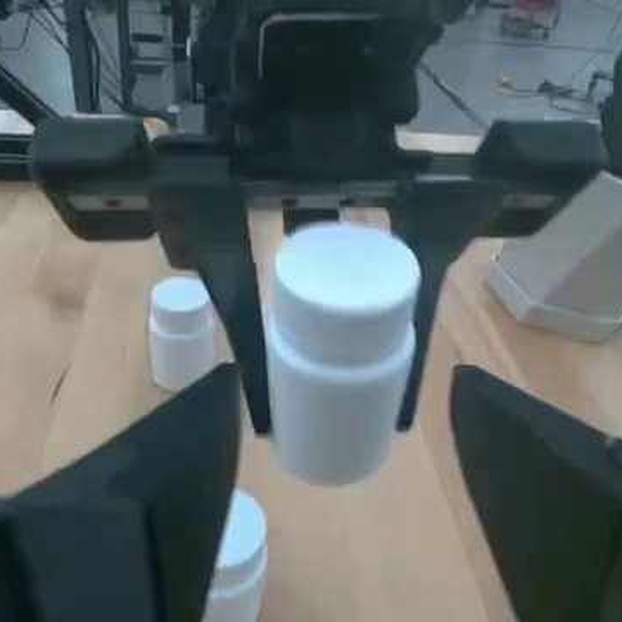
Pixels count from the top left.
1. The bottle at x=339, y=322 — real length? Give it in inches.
About 3.1 inches.
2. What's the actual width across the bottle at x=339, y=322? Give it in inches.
Probably around 1.5 inches.
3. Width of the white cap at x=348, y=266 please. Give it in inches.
Approximately 1.3 inches.
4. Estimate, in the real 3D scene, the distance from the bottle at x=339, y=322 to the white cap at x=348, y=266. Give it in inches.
Approximately 0.6 inches.
